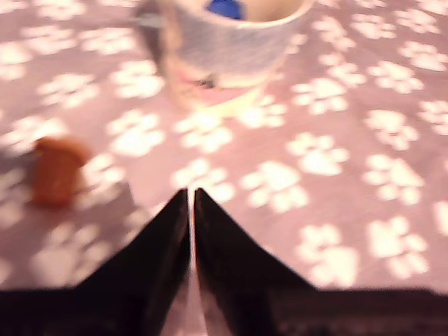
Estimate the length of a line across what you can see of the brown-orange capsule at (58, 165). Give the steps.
True size ≈ 3.6 cm
Endpoints: (50, 208), (65, 137)
Size in pixels = √((65 - 50)² + (208 - 137)²) = 73 px
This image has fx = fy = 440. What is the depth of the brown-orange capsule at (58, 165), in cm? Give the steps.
Depth = focal length · true size / size in pixels = 440 · 3.6 / 73 = 21.7 cm
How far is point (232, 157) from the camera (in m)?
0.26
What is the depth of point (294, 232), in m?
0.23
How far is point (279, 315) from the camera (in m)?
0.05
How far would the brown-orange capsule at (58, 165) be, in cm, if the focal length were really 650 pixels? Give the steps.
Depth = focal length · true size / size in pixels = 650 · 3.6 / 73 = 32.1 cm
